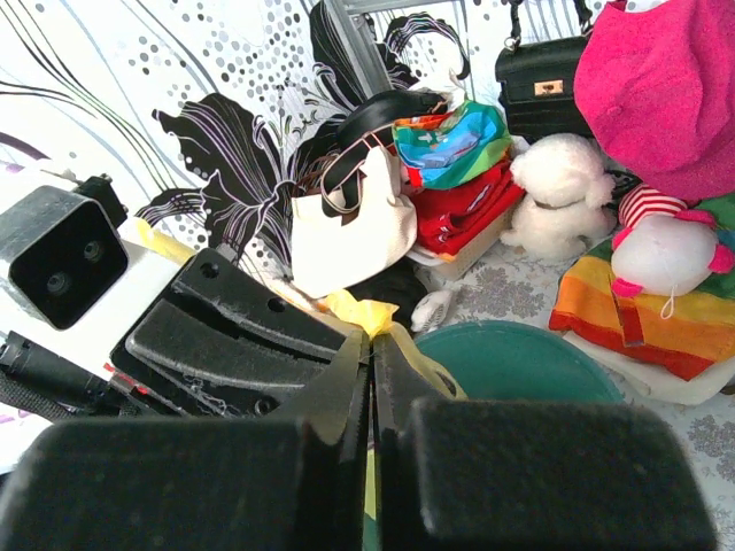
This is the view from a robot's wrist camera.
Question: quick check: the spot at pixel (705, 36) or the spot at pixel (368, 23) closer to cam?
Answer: spot at pixel (705, 36)

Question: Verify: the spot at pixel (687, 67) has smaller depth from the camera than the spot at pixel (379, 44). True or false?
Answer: True

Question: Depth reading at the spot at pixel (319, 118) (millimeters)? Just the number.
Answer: 910

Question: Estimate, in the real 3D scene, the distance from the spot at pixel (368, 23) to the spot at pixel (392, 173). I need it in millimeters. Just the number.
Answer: 319

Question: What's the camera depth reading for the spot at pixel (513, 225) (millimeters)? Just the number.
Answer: 781

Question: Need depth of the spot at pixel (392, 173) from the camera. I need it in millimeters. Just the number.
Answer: 773

